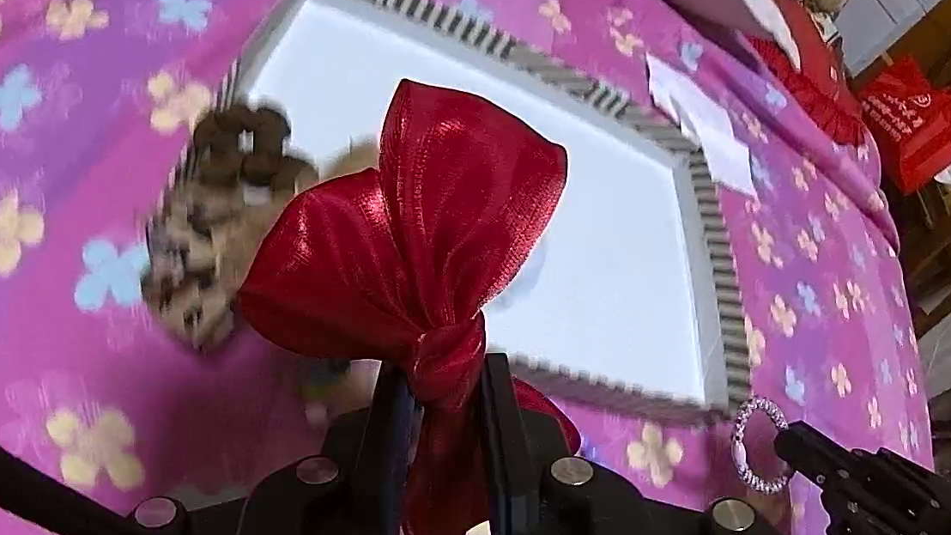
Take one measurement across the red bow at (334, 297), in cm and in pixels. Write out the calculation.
Actual size: about 5.4 cm
Edge pixels: (245, 277), (485, 333)
Apparent size = sqrt((485 - 245)^2 + (333 - 277)^2) = 246 px
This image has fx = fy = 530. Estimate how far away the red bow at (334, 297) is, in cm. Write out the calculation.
Depth = focal length * actual size / apparent size = 530 * 5.4 / 246 = 11.6 cm
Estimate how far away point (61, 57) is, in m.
0.235
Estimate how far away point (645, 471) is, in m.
0.272
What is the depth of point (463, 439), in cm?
10.4
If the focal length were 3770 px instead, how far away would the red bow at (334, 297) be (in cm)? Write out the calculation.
Depth = focal length * actual size / apparent size = 3770 * 5.4 / 246 = 82.8 cm
